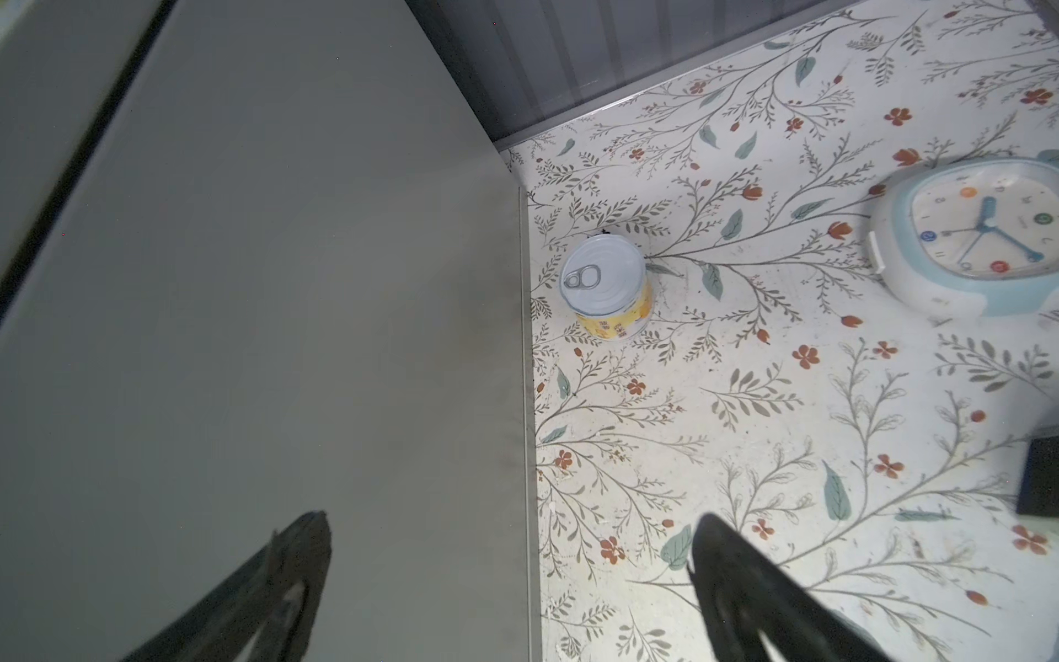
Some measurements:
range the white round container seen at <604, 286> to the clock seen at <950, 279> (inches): 8.5
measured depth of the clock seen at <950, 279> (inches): 9.3
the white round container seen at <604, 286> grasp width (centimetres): 6.9
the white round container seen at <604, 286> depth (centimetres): 31.7
